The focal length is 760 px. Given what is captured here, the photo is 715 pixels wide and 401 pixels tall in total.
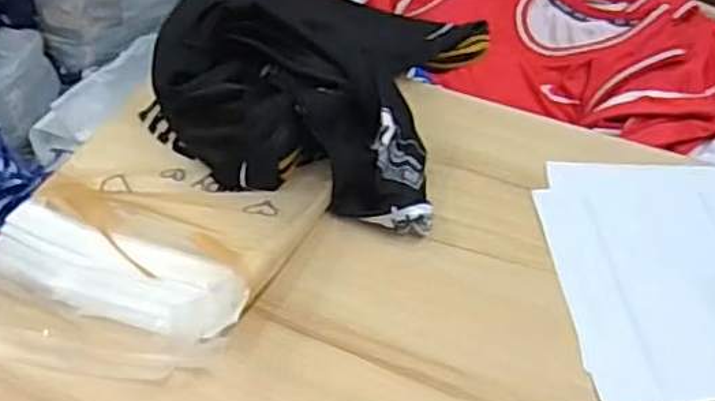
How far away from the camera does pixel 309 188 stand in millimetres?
615

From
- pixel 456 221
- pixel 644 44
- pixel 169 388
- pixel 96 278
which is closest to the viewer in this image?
pixel 169 388

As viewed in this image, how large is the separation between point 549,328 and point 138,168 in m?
0.356

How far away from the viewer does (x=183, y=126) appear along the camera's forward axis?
25.76 inches

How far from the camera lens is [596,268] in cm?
58.8

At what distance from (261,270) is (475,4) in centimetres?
64.9

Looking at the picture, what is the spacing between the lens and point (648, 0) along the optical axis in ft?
3.178

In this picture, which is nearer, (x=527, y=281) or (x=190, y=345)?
(x=190, y=345)

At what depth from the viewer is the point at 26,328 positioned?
0.544 metres

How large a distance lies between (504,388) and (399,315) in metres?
0.094

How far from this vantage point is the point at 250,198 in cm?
60.2

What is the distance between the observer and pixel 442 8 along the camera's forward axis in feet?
3.489

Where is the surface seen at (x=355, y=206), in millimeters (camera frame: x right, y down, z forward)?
(-2, 5, 631)

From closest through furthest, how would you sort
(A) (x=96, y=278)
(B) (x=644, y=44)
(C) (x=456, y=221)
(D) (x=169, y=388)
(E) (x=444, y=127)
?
(D) (x=169, y=388), (A) (x=96, y=278), (C) (x=456, y=221), (E) (x=444, y=127), (B) (x=644, y=44)

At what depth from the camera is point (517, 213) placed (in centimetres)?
63.0

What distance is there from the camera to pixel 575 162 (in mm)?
667

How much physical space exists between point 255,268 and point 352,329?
0.084m

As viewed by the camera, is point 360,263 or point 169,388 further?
point 360,263

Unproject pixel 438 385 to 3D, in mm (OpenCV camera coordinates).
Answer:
(56, 128, 520)

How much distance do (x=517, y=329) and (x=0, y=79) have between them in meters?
1.491

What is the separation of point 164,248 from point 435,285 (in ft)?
0.682

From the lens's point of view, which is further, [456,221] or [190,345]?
[456,221]

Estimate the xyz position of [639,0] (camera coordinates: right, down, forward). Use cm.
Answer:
(36.2, -25.6, 99.2)
